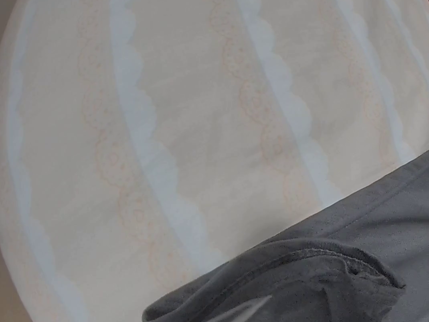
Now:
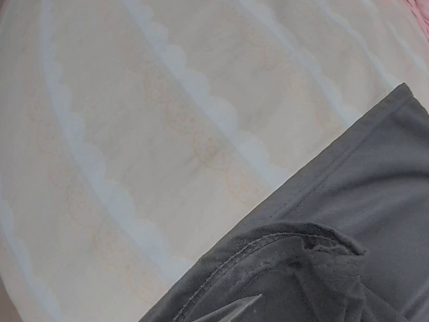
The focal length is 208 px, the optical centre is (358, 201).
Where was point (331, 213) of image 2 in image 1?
[368, 242]
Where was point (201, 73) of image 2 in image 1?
[286, 64]
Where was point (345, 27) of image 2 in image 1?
[419, 64]
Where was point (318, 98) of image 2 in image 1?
[383, 129]
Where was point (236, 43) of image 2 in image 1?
[325, 45]
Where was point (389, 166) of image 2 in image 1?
[424, 210]
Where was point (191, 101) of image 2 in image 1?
[269, 89]
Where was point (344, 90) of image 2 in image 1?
[406, 127]
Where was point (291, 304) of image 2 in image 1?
[311, 319]
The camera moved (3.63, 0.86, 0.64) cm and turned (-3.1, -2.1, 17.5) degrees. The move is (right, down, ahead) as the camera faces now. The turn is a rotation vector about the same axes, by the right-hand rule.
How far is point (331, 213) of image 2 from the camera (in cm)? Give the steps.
Match in image 1: (368, 242)
Lens distortion: small
With the camera's turn undone = (368, 242) rotated by (3.1, 2.1, -17.5) degrees = (386, 225)
Shift in x = 386 − 331 = 55 px
Pixels from centre = 386 − 358 = 28 px
Depth = (focal length × move right − pixels from centre × move ahead) / shift = (208 × 3.63 − 28 × 0.64) / 55 = (755.04 − 17.92) / 55 = 737.12 / 55 = 13.4 cm
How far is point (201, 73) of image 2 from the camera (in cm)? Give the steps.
Match in image 1: (286, 64)
Lens distortion: too large to triangulate
Depth by eye ≈ 10.0 cm
